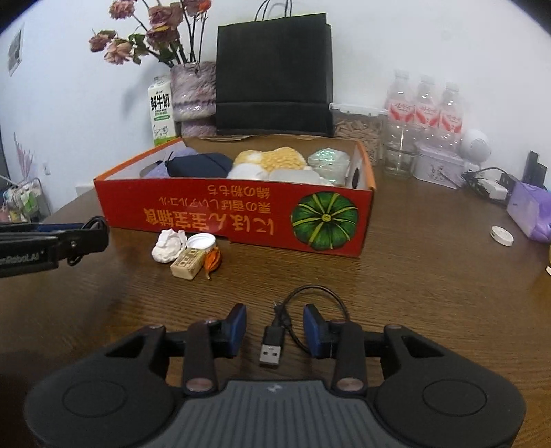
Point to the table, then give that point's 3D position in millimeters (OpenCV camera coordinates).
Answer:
(430, 293), at (138, 40, 197)

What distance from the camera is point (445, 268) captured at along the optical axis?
0.22 metres

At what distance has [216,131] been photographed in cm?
59.9

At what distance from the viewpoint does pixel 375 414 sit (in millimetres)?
45

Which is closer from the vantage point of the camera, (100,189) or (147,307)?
(147,307)

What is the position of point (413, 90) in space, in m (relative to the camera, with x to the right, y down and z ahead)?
(0.307, -0.355, 0.430)

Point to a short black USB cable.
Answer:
(276, 341)

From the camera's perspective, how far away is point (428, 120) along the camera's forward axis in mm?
437

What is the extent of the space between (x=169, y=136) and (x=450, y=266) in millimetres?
700

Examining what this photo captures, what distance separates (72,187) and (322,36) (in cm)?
139.3

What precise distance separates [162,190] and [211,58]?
0.55 m

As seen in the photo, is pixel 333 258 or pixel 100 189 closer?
pixel 333 258

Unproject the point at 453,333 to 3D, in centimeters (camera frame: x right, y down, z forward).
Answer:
(14.0, 6.7, 15.9)

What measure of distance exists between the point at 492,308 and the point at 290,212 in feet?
0.71

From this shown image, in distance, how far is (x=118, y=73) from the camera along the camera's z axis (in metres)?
0.63

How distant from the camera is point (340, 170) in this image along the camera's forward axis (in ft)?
1.14

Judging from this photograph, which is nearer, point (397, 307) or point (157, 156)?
point (397, 307)

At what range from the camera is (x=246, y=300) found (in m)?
0.20

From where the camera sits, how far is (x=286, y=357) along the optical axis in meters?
0.16
